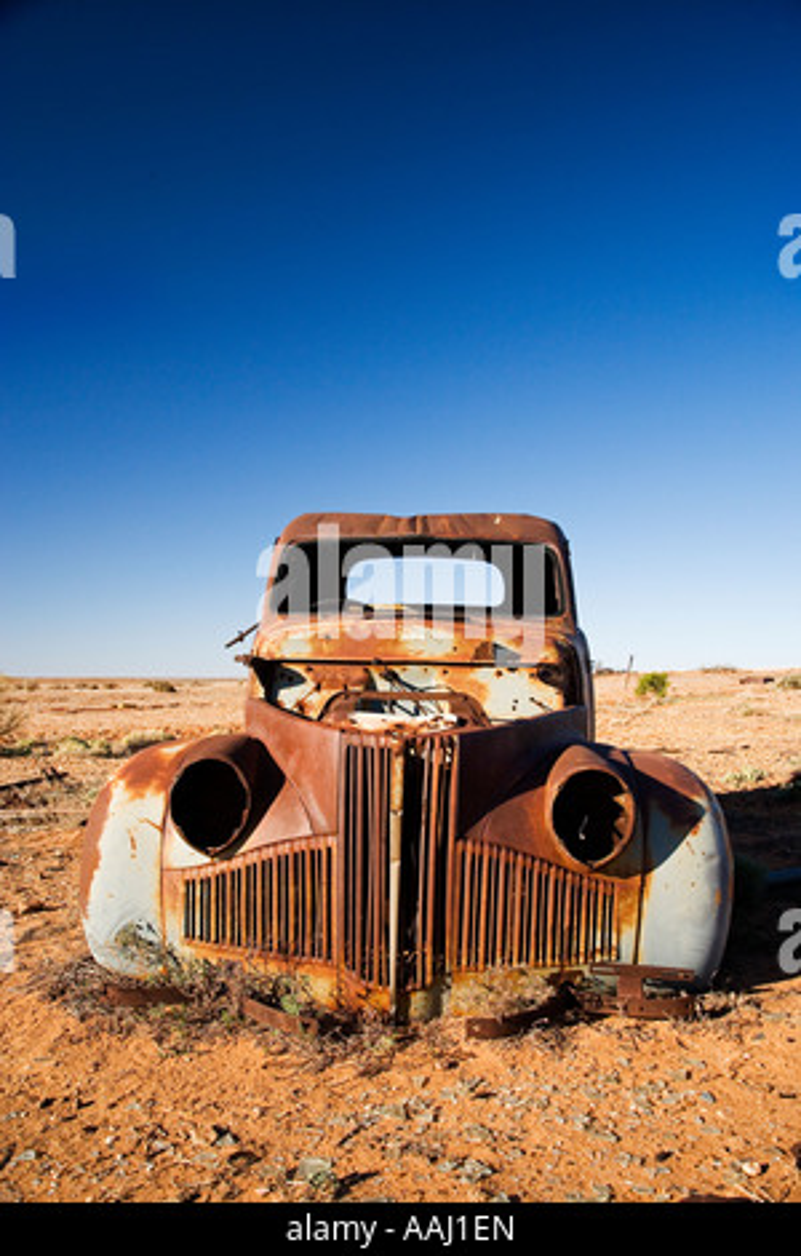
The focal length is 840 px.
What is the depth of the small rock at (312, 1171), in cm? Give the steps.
Edges: (294, 1173), (334, 1173)
Actual size: about 10.8 cm
Size in the image = 334 - 294 = 40 px
Distance from the camera = focal length * actual size / size in the image = 840 * 10.8 / 40 = 226.8 cm
